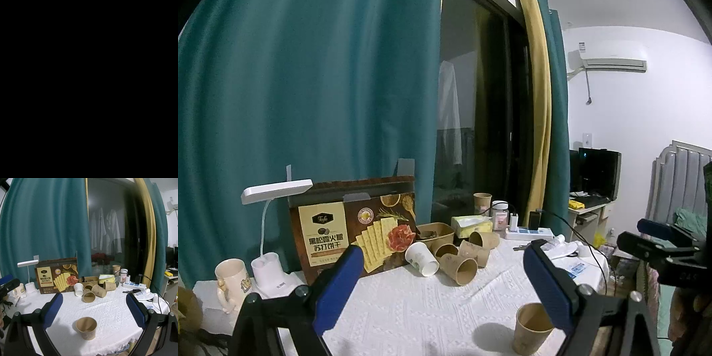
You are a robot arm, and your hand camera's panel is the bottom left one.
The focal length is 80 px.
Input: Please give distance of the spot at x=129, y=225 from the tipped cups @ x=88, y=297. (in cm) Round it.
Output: roughly 122cm
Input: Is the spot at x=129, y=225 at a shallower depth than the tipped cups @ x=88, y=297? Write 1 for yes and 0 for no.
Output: 0
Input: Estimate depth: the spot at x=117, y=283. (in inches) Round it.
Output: 26in.
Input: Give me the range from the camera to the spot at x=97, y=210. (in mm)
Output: Somewhere near 1072mm.
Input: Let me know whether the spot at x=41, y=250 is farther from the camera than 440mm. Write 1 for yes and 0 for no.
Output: 1
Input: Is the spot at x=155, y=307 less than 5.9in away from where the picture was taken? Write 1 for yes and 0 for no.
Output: 0
